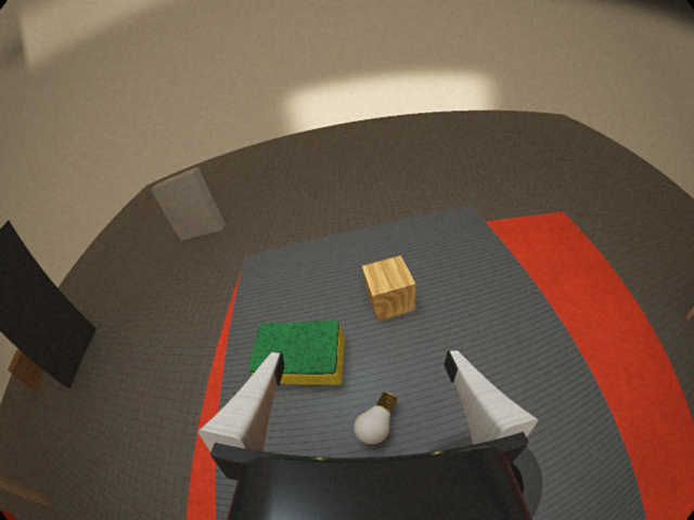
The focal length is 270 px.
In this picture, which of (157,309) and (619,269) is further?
(157,309)

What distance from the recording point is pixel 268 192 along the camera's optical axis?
2.457 m

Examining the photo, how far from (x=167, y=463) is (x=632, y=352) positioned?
4.997 ft

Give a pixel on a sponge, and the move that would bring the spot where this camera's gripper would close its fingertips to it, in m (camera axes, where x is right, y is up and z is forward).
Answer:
[303, 351], offset (-0.056, -0.045, 0.139)

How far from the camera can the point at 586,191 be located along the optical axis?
161.9 cm

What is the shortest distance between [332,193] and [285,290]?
1.882 m

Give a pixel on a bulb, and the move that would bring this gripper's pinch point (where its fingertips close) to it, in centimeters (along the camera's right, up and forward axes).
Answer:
(375, 420), offset (1.5, -9.0, 7.7)

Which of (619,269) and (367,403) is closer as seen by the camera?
(367,403)

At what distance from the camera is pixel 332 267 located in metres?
0.405

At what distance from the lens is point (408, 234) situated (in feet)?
1.410

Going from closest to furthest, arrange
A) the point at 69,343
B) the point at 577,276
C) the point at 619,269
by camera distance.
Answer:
the point at 577,276 < the point at 619,269 < the point at 69,343

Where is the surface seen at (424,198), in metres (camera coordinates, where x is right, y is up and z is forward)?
(0.570, 0.450, 1.865)

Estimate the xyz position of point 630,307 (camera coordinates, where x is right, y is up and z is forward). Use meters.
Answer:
(0.415, -0.069, 0.224)

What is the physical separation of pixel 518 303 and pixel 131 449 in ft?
5.440

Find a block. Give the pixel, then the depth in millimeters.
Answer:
(389,287), 290 millimeters

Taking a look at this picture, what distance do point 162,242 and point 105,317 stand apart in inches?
38.21

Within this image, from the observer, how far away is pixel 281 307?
1.192ft

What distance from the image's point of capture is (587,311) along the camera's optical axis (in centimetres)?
24.9

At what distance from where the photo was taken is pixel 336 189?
2.214 metres

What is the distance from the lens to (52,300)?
106.7cm
